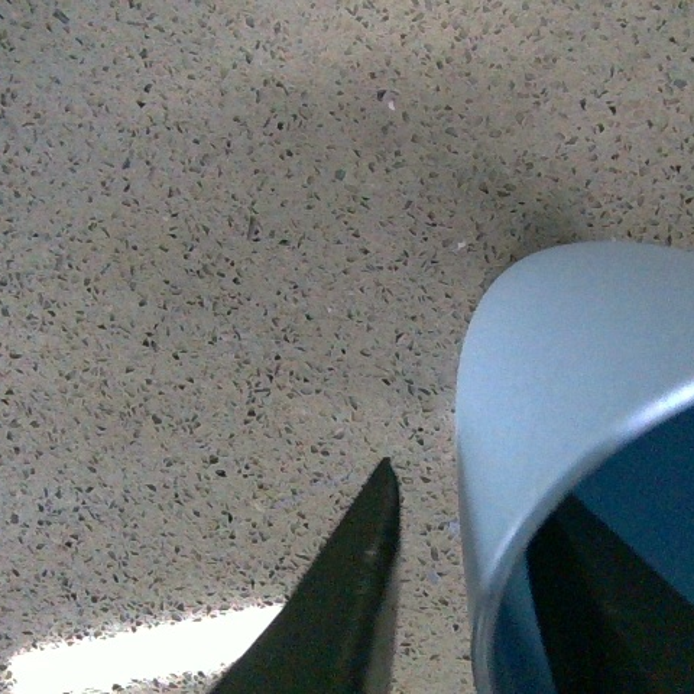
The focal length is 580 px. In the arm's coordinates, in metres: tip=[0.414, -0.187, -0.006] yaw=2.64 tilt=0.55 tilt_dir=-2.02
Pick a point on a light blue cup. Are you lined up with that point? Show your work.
Light blue cup: at (671, 386)
Where the gripper would land: (428, 431)
Gap right in the picture ≈ 0.024 m
Gap up in the picture ≈ 0.017 m
Picture right, in the arm's axes = (cos(yaw), sin(yaw)) = (cos(2.64), sin(2.64)) = (-0.877, 0.481)
Picture up, in the arm's axes = (-sin(yaw), cos(yaw)) = (-0.481, -0.877)
Move = gap right · picture right + gap up · picture up = 0.024 · (-0.877, 0.481) + 0.017 · (-0.481, -0.877) = (-0.029, -0.003) m
Goal = tip + move = (0.414, -0.187) + (-0.029, -0.003) = (0.385, -0.190) m
Length of the move = √((-0.029)² + (-0.003)²) = 0.029 m
Lined up (within 0.02 m)? 0.029 ≥ 0.02, so no
